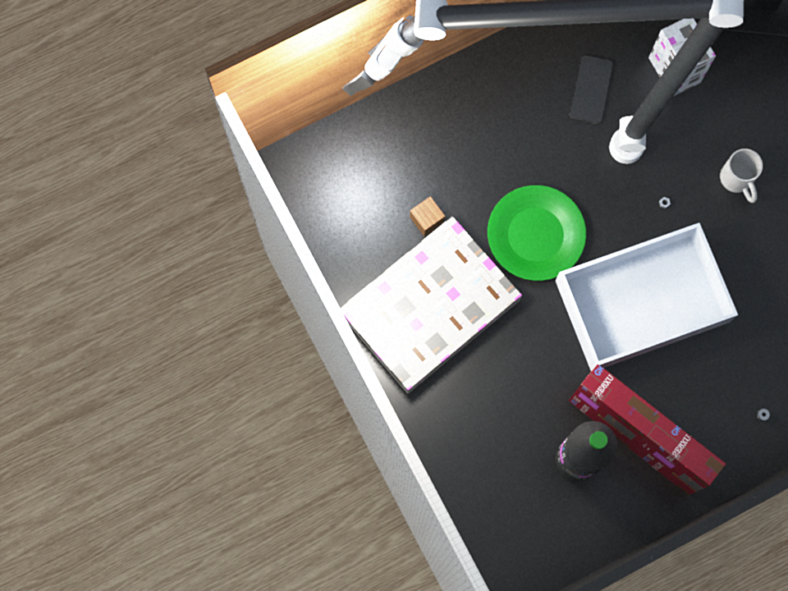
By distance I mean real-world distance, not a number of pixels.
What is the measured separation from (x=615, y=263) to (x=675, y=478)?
455 millimetres

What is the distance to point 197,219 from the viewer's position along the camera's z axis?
12.914 feet

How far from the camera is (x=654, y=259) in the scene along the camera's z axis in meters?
3.09

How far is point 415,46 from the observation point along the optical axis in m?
2.66

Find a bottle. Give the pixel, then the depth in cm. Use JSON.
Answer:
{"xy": [586, 451], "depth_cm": 273.8}

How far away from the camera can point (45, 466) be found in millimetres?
3797

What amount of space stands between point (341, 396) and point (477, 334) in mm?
844

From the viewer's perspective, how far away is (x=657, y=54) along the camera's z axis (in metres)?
3.13

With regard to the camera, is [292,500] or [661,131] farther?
[292,500]

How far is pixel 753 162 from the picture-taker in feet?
10.15

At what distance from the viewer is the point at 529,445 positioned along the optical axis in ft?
9.88

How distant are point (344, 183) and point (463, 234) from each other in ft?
0.91

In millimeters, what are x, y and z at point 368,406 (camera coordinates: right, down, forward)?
(-50, 216, 2940)

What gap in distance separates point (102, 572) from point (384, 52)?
1691mm

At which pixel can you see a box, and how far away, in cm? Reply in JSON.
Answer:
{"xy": [430, 304], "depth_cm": 301.8}

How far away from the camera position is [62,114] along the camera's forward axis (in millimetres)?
3997

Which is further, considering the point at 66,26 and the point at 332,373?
the point at 66,26

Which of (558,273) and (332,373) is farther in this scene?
(332,373)

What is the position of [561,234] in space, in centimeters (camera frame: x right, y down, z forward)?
(34.2, -12.5, 310.1)
